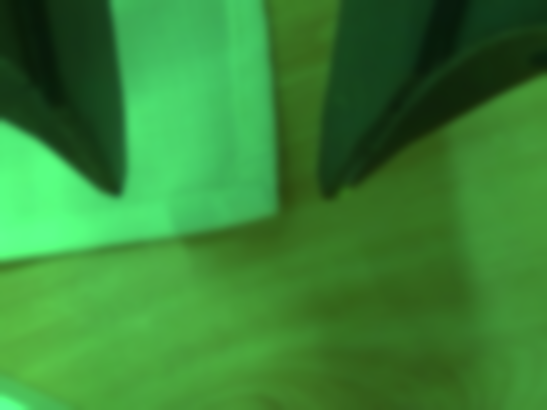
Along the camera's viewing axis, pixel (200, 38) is 18.4 cm out.
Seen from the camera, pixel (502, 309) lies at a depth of 15.6 cm.
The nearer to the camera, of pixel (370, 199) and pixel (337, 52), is pixel (337, 52).
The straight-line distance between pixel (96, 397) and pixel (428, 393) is 8.1 cm.
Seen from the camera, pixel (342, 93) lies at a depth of 12.3 cm.
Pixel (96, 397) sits 16.0 cm from the camera.
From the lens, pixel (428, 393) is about 15.2 cm away.
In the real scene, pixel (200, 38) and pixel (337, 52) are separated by 6.6 cm, point to point.
